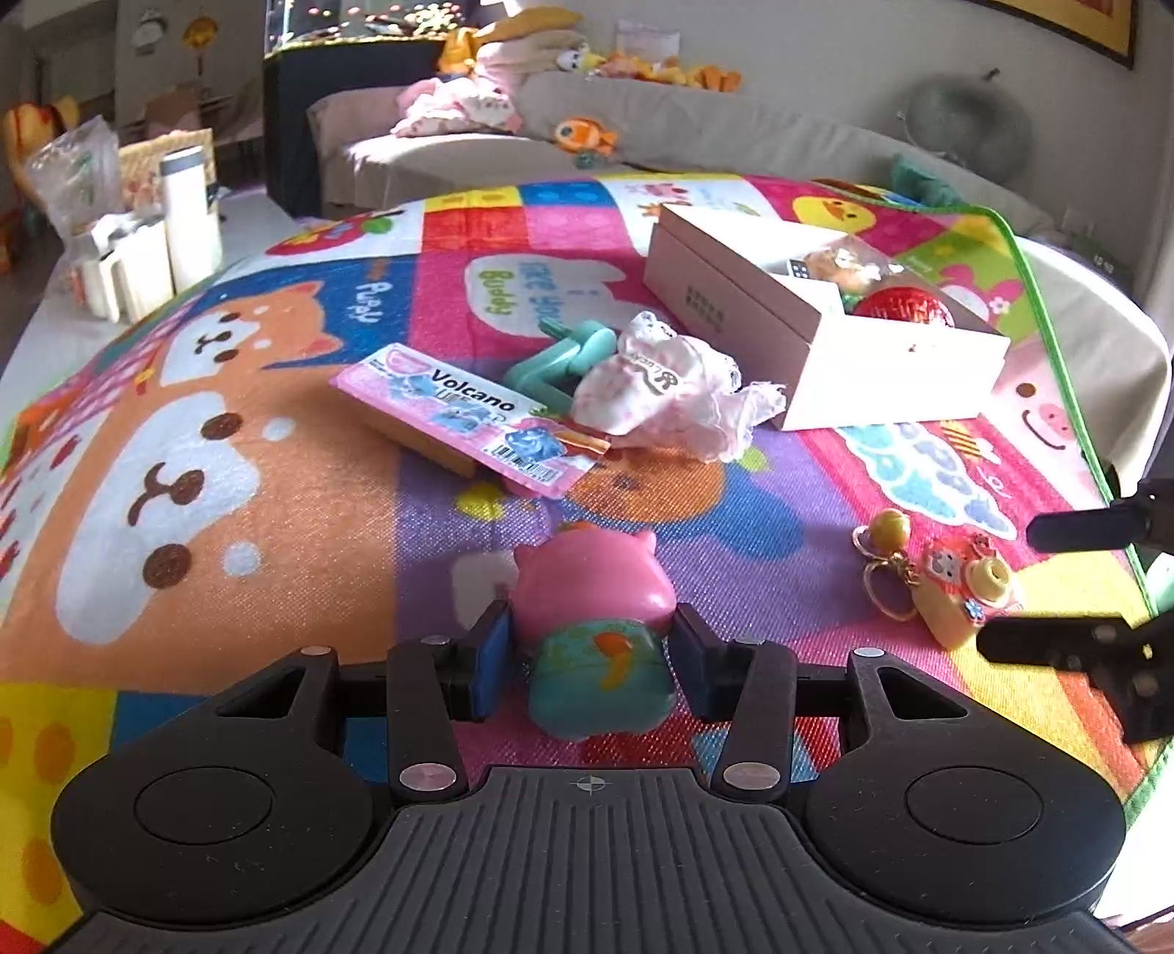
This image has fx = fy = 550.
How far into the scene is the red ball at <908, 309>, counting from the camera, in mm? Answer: The red ball at <908, 309> sits about 283mm away.
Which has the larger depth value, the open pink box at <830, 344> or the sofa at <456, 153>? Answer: It would be the sofa.
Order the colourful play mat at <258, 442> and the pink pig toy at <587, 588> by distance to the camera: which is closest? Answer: The nearer one is the pink pig toy.
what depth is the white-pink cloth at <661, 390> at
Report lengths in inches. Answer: Roughly 8.2in.
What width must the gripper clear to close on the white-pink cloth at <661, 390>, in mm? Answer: Something like 48mm.
